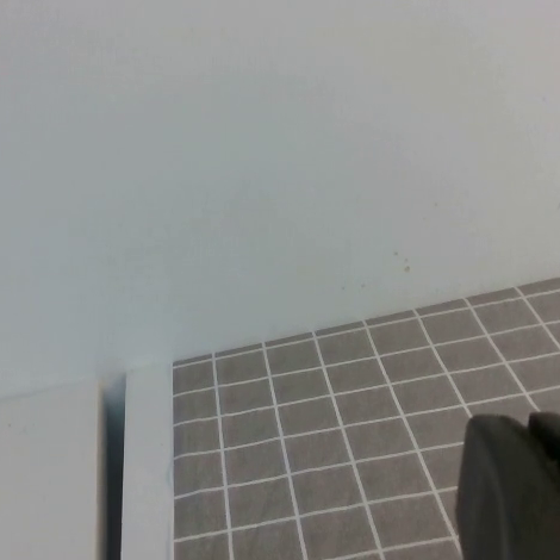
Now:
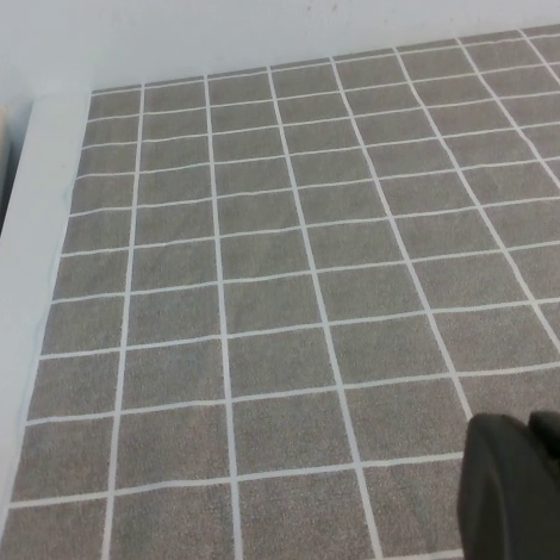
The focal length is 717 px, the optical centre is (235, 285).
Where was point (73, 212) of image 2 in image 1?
[176, 492]
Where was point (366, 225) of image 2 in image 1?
[416, 498]
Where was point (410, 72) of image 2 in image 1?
[431, 335]
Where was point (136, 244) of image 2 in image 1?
[232, 524]
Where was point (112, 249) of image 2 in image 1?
[214, 530]
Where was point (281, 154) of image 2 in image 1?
[337, 424]
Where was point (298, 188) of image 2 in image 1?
[356, 461]
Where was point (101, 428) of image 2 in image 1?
out of view
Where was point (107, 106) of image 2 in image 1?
[188, 378]
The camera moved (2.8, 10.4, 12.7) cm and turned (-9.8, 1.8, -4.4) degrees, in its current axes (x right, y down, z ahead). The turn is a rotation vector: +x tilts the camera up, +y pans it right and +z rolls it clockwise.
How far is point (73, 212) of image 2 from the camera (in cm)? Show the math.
In image 1: (176, 492)
Lens distortion: small
Without the rotation = (176, 492) rotated by (9.8, -1.8, 4.4) degrees = (145, 359)
Disparity in y = 359 - 212 = 147 px
Pixels from centre = 359 - 285 = 74 px
Depth = (focal length × move down - pixels from centre × move ahead) / disparity = (717 × 10.4 - 74 × 12.7) / 147 = (7456.8 - 939.8) / 147 = 6517 / 147 = 44.3 cm
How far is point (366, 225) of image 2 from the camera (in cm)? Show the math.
In image 1: (416, 498)
Lens distortion: small
Without the rotation = (416, 498) rotated by (9.8, -1.8, 4.4) degrees = (375, 381)
Disparity in y = 381 - 225 = 156 px
Pixels from centre = 381 - 285 = 96 px
Depth = (focal length × move down - pixels from centre × move ahead) / disparity = (717 × 10.4 - 96 × 12.7) / 156 = (7456.8 - 1219.2) / 156 = 6237.6 / 156 = 40.0 cm
